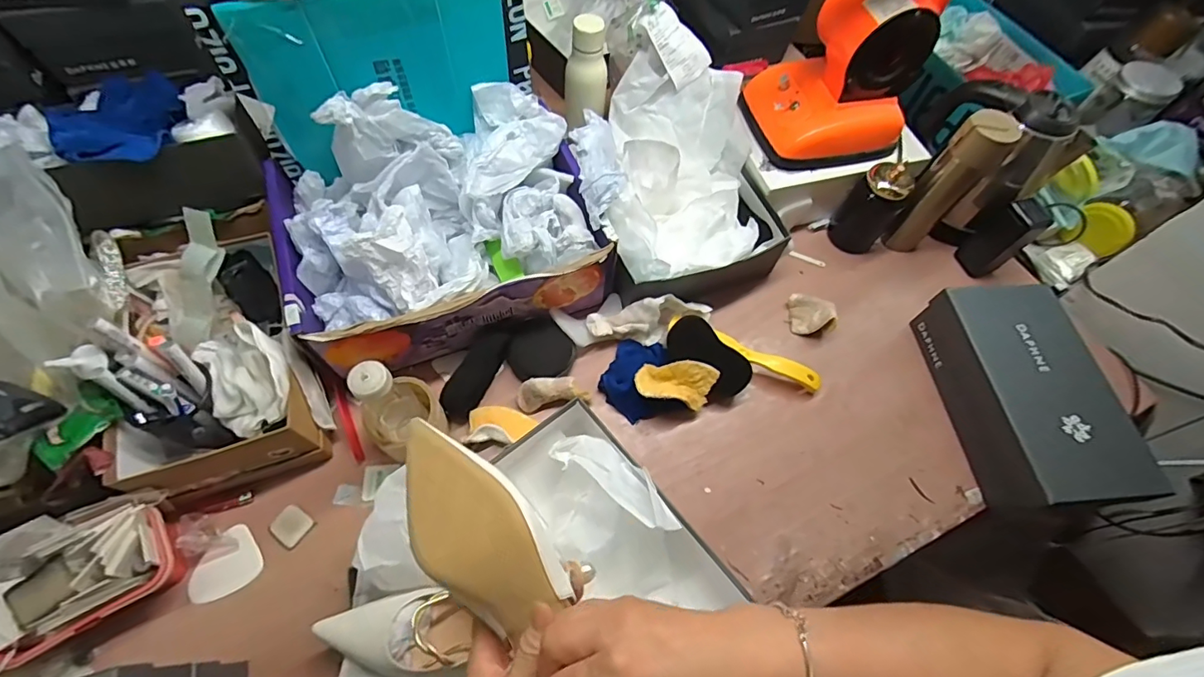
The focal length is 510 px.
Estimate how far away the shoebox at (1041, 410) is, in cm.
68.6
